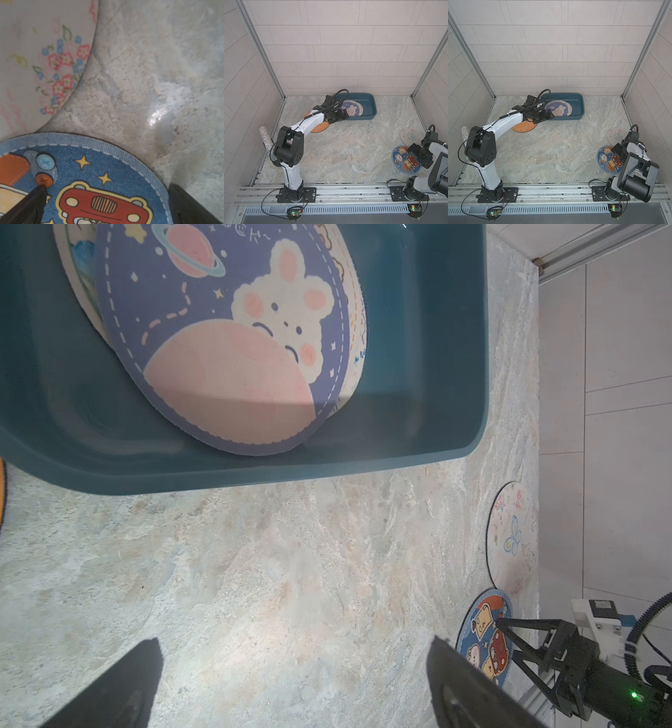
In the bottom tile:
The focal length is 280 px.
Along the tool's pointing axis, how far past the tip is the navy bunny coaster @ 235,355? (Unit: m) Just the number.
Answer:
0.144
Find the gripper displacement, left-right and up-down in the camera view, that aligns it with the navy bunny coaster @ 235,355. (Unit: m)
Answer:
0.043 left / 0.074 up
